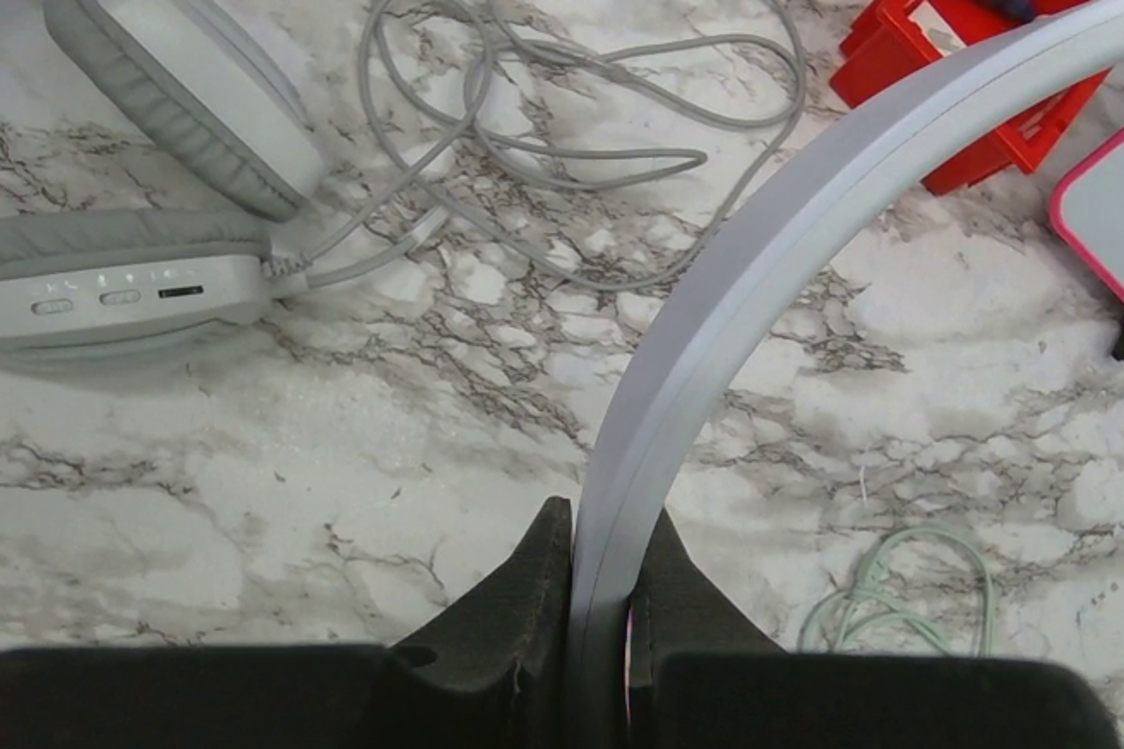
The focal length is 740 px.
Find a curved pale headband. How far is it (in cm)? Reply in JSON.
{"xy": [823, 197], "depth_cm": 8.2}
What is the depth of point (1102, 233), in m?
0.457
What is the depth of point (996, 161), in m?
0.413
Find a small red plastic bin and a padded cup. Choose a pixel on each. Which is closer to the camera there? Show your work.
Small red plastic bin: pixel (888, 47), depth ~ 39.8 cm
Padded cup: pixel (36, 244), depth ~ 25.8 cm
Depths: 25.8 < 39.8
Closer: padded cup
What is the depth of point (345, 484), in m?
0.369
